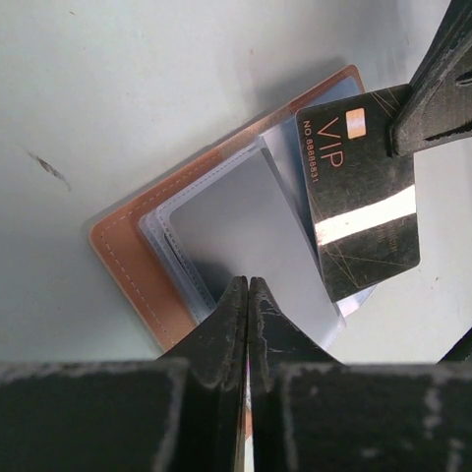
Suppose a tracker confused the two and placed the black VIP card @ (360, 198) at the short dark scratch @ (49, 169)'s location. In the image, is its error toward the right or left?
Answer:
Left.
If a depth image from this camera shows near things brighter, would the black VIP card @ (360, 198) appear brighter than the short dark scratch @ (49, 169)?
Answer:
No.
If I exchange the positions of the short dark scratch @ (49, 169) and the black VIP card @ (360, 198), which way does the short dark scratch @ (49, 169) travel in this photo, right or left?
Answer:
Right.
